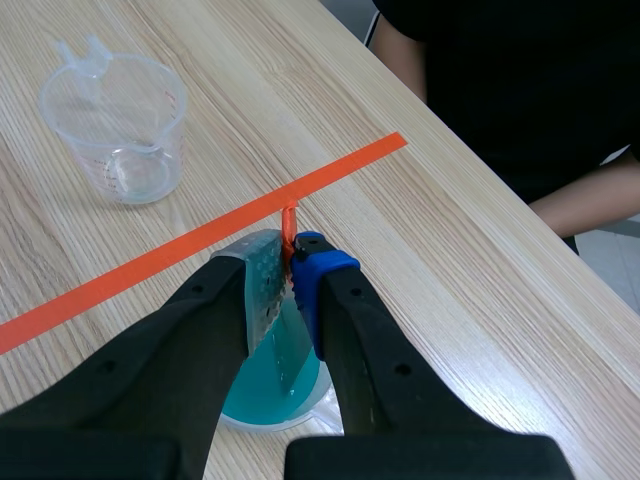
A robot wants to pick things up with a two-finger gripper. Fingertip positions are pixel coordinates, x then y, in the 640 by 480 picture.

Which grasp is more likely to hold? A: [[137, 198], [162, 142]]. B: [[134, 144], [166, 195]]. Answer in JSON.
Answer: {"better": "B", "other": "slips"}

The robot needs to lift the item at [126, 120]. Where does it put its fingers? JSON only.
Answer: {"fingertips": [[136, 142], [214, 159]]}

